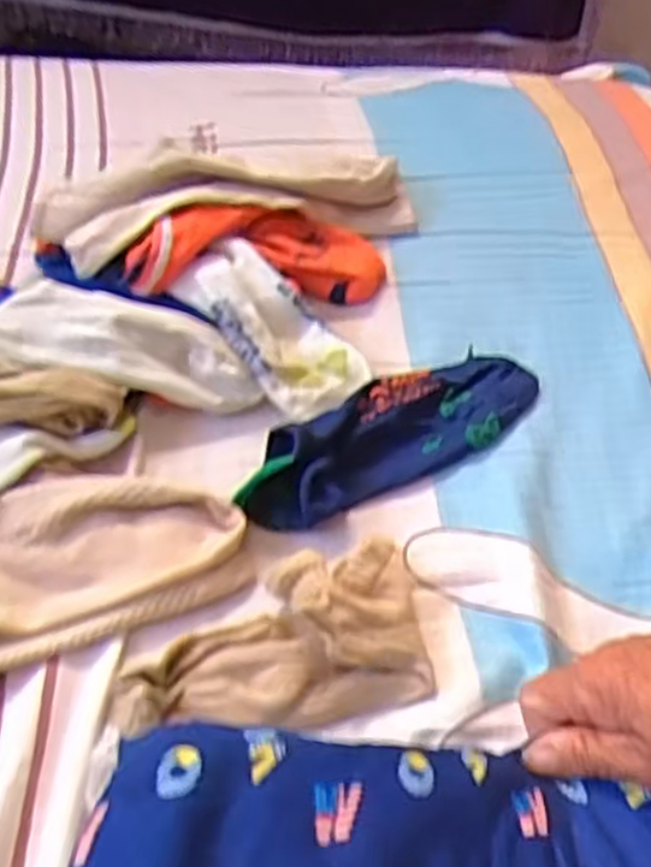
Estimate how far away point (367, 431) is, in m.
0.468
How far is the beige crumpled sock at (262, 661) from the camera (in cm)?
39.7
